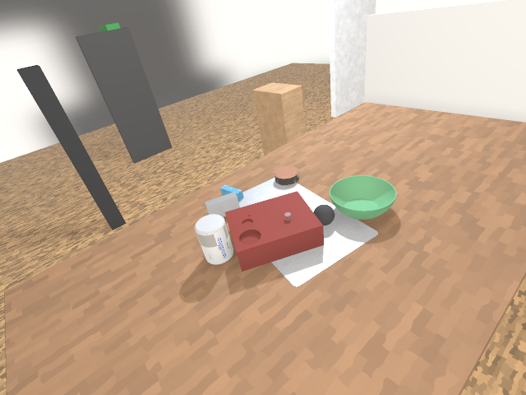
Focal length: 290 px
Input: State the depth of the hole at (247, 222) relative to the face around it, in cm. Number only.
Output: 0.6
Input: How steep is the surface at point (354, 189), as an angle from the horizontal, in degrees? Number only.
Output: 52
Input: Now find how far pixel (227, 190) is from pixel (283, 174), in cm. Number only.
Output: 19.8
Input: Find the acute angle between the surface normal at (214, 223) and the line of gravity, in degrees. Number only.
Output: 1
